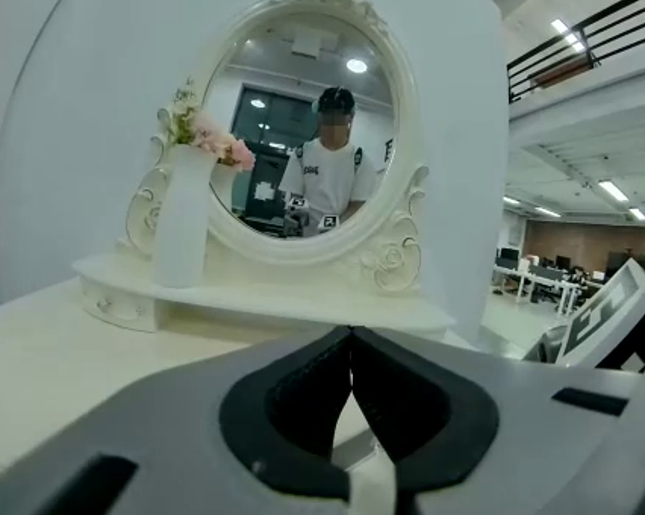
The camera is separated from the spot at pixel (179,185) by 0.34 m.
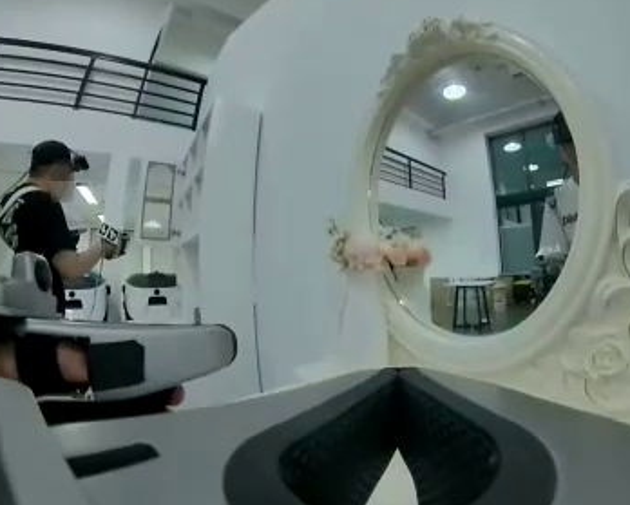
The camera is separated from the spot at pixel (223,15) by 3.70 m.
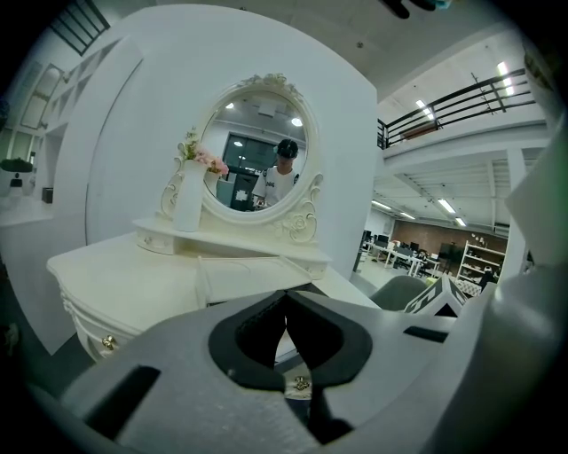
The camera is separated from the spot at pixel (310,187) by 0.53 m.
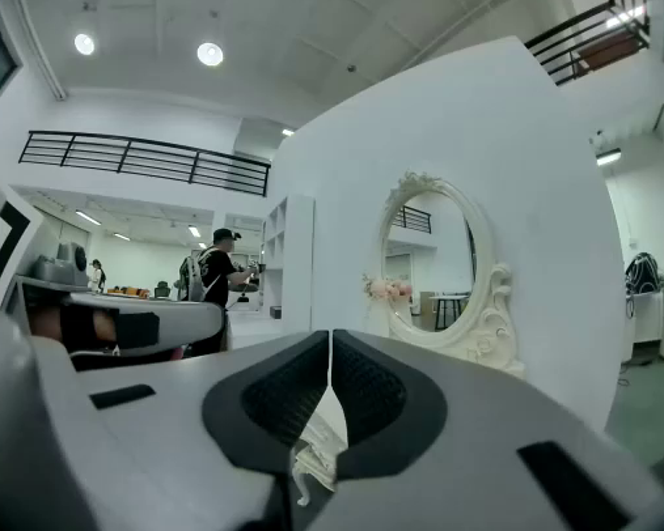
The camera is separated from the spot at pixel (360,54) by 2.85 m.
